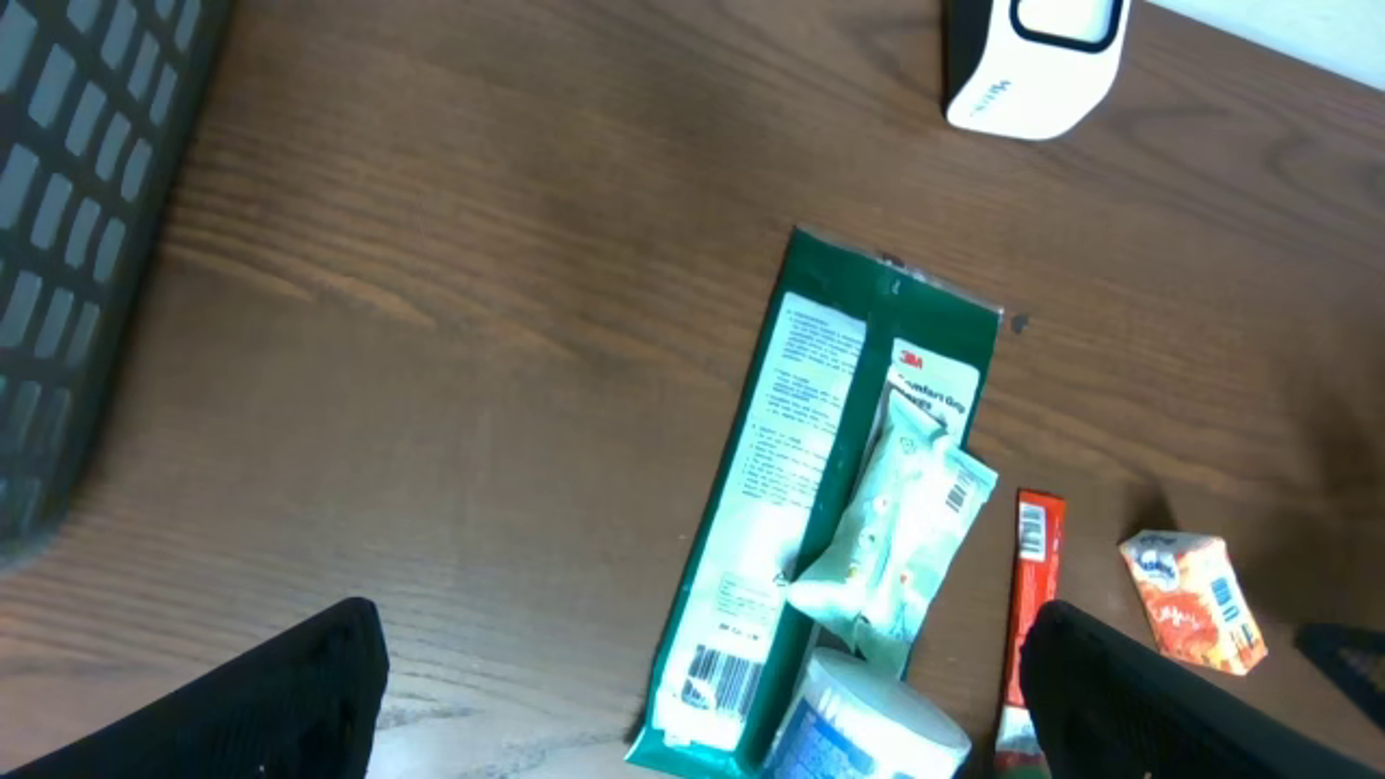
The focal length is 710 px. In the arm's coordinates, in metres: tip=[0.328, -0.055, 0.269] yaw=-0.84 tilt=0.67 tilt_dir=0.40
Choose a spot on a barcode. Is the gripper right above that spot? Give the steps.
Barcode: at (719, 684)
Spot straight below the gripper: (560, 544)
Error right in the picture ≈ 0.082 m
Error up in the picture ≈ -0.071 m
Picture right, in the arm's axes = (cos(yaw), sin(yaw)) = (cos(-0.84), sin(-0.84)) = (0.667, -0.745)
Picture up, in the arm's axes = (-sin(yaw), cos(yaw)) = (0.745, 0.667)
Move = error right × picture right + error up × picture up = 0.082 × (0.667, -0.745) + (-0.071) × (0.745, 0.667) = (0.002, -0.108) m
New position = tip + move = (0.328, -0.055) + (0.002, -0.108) = (0.330, -0.163) m
Length of the move = √(0.002² + (-0.108)²) = 0.108 m
Lined up (within 0.02 m)? 0.108 ≥ 0.02, so no
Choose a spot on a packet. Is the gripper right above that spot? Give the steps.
Packet: at (868, 585)
Spot straight below the gripper: (560, 544)
Error right in the picture ≈ 0.150 m
Error up in the picture ≈ -0.019 m
Picture right, in the arm's axes = (cos(yaw), sin(yaw)) = (cos(-0.84), sin(-0.84)) = (0.667, -0.745)
Picture up, in the arm's axes = (-sin(yaw), cos(yaw)) = (0.745, 0.667)
Move = error right × picture right + error up × picture up = 0.150 × (0.667, -0.745) + (-0.019) × (0.745, 0.667) = (0.086, -0.124) m
New position = tip + move = (0.328, -0.055) + (0.086, -0.124) = (0.414, -0.179) m
Length of the move = √(0.086² + (-0.124)²) = 0.151 m
Lined up (within 0.02 m)? 0.151 ≥ 0.02, so no
